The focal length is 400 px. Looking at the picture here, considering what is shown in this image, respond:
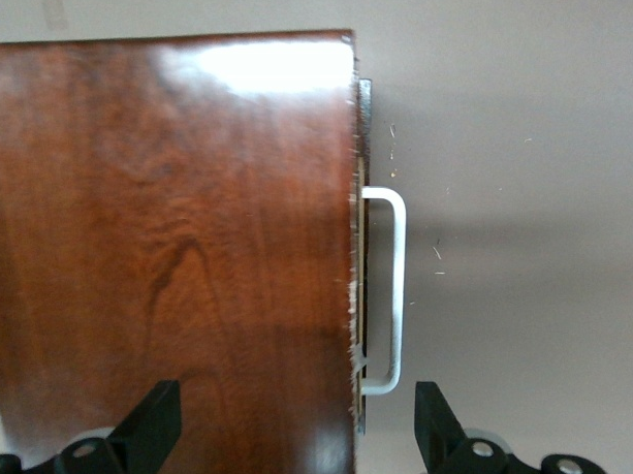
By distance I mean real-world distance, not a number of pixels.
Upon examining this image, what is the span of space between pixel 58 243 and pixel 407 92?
33.4cm

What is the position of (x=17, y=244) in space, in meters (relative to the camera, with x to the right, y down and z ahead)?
(-0.191, 0.005, 0.256)

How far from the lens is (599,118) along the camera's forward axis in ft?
1.29

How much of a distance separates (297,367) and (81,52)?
22.5 cm

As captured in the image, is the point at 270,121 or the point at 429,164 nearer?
the point at 270,121

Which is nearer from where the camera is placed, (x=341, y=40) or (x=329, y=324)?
(x=341, y=40)

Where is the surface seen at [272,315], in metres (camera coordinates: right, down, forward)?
(-0.028, 0.049, 0.252)

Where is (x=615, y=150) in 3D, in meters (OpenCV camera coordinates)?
(0.304, -0.088, 0.398)

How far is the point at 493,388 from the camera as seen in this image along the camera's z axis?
1.570ft

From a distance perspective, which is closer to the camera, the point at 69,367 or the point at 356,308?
the point at 356,308

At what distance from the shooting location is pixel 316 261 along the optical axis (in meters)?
0.24

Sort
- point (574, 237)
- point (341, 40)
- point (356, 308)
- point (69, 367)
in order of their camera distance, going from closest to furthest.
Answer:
point (341, 40)
point (356, 308)
point (69, 367)
point (574, 237)

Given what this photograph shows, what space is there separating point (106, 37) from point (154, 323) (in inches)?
13.14

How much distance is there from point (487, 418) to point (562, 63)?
0.41 meters

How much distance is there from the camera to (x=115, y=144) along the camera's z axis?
235 millimetres

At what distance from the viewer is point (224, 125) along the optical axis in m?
0.23

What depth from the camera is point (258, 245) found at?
9.53 inches

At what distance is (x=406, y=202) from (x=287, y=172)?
234 millimetres

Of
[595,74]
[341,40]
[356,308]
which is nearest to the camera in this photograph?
[341,40]

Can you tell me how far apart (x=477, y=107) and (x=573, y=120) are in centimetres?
9.7

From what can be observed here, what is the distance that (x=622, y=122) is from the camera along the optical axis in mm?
392

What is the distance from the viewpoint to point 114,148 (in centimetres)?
23.5

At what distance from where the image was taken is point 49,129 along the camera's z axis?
0.24 m
